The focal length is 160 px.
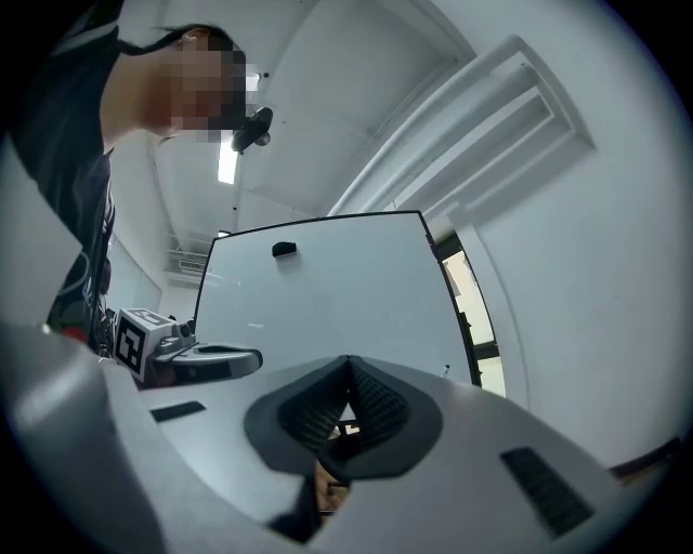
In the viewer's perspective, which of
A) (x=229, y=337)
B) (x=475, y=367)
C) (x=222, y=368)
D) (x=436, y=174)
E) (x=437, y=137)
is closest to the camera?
(x=222, y=368)

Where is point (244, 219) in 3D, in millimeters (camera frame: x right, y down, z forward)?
(-1964, -1092, 2677)

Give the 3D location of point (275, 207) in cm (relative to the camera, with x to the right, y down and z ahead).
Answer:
(-124.7, -119.9, 253.9)

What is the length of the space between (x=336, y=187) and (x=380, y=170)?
5.499 ft

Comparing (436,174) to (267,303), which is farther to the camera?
(436,174)

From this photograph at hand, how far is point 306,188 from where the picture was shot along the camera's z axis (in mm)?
2301

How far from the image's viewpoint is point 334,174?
213.5cm

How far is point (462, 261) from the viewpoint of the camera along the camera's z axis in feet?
3.700

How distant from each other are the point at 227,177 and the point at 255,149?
1.932ft

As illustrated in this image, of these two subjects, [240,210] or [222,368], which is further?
[240,210]

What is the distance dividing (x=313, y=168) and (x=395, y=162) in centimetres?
156.5

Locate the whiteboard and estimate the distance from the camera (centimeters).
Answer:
(325, 293), 65.3 centimeters

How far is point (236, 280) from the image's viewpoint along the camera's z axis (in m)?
0.687

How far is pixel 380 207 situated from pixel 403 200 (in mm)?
184

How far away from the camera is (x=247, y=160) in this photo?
175.2 centimetres

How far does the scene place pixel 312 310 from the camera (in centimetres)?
62.6

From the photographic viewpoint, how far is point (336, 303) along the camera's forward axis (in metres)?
0.635

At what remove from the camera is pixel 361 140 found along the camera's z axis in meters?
1.709

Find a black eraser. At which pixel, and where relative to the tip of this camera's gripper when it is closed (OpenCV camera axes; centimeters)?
(284, 250), offset (-28.5, -17.3, 60.4)
